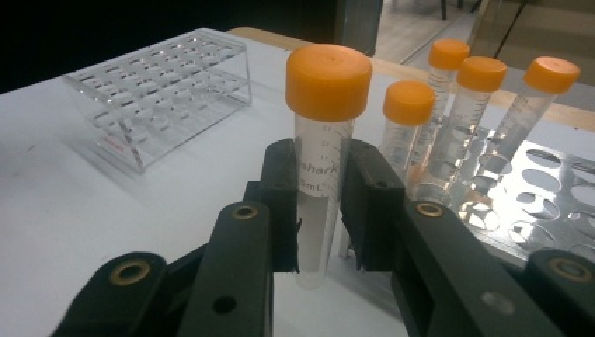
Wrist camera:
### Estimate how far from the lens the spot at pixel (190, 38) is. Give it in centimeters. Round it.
35 centimeters, roughly.

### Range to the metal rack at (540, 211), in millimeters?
151 millimeters from the camera.

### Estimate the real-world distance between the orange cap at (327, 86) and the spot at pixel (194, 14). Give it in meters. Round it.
Just about 1.05 meters.

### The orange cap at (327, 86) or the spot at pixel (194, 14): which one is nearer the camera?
The orange cap at (327, 86) is in front.

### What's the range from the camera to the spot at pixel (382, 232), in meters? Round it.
The depth is 0.08 meters.

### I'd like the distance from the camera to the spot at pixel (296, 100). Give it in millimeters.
I'd say 71 millimeters.

